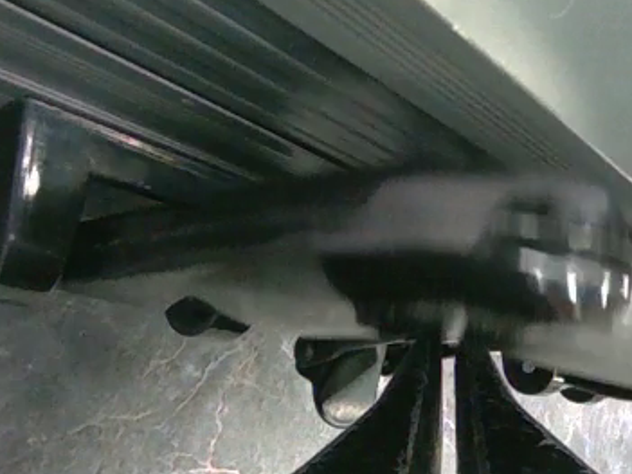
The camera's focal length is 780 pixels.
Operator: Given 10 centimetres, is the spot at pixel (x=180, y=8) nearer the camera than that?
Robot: Yes
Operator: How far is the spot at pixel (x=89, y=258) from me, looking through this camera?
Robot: About 9.8 centimetres
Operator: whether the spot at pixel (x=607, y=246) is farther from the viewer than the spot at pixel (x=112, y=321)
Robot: No
